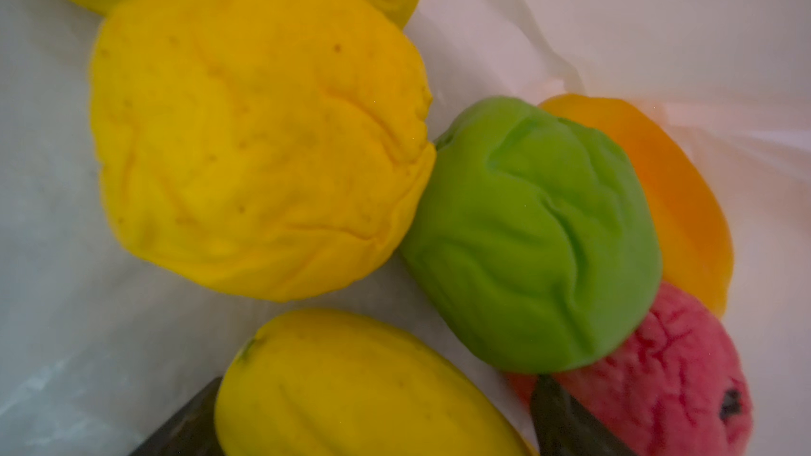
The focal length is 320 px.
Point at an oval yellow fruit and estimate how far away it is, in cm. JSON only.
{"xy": [365, 431], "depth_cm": 6.6}
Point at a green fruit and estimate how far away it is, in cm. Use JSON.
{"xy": [538, 238], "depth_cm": 7.2}
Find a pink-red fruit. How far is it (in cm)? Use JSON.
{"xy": [662, 392], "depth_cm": 9.1}
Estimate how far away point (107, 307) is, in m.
0.09
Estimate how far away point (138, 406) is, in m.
0.09
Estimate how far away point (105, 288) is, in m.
0.09
